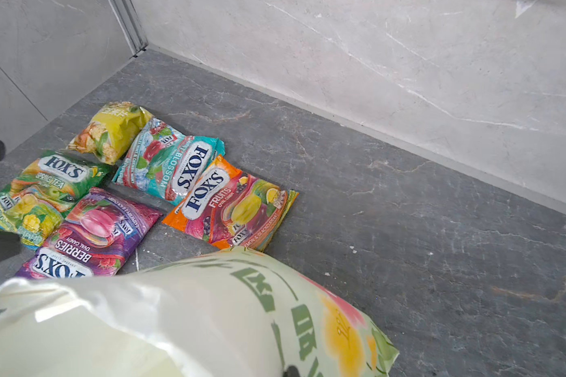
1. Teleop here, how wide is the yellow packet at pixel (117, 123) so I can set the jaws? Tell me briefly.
It measures about 106 millimetres.
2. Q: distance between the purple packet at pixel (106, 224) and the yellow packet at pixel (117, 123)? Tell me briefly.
My estimate is 170 millimetres.
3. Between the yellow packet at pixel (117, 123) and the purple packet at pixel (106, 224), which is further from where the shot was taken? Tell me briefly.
The yellow packet lies farther out.
